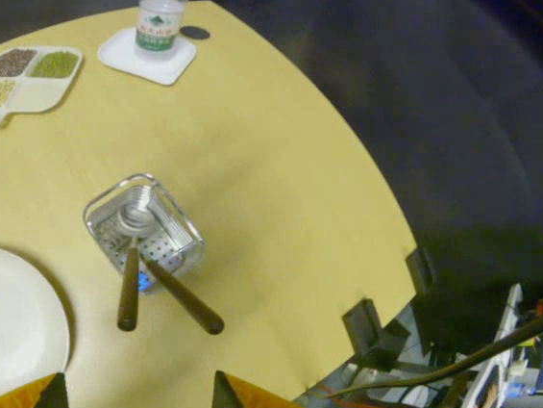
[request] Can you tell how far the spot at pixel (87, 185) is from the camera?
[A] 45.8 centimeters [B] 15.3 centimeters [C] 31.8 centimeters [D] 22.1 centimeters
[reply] [C]
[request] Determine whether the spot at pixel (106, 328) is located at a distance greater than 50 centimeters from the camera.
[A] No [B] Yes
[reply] [A]
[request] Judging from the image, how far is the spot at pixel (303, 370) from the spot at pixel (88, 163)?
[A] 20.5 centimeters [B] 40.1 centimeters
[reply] [B]
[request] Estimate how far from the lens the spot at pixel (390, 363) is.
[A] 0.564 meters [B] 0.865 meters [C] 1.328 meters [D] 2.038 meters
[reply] [B]
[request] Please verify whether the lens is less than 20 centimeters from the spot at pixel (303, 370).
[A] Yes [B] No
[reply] [B]
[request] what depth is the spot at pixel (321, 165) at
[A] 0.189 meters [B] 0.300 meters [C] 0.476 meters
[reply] [C]
